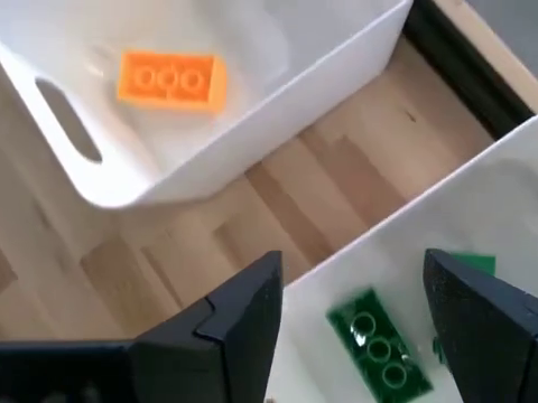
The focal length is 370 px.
Prompt: If the robot turns its camera a little to the right, does the orange block seen at (x=167, y=80) move toward the middle of the view?
1. yes
2. no
Response: 2

Prompt: If the image is given a quarter turn clockwise, would the green block seen at (x=391, y=374) end up above or below the orange block seen at (x=167, y=80)?
1. below
2. above
Response: 1

Prompt: Would a small pan to the right move the green block seen at (x=391, y=374) closer to the edge of the picture?
1. no
2. yes
Response: 1

Prompt: If a horizontal line sweeps up the photo from its bottom edge, which would it touch first, the orange block seen at (x=167, y=80) or the green block seen at (x=391, y=374)?
1. the green block
2. the orange block
Response: 1

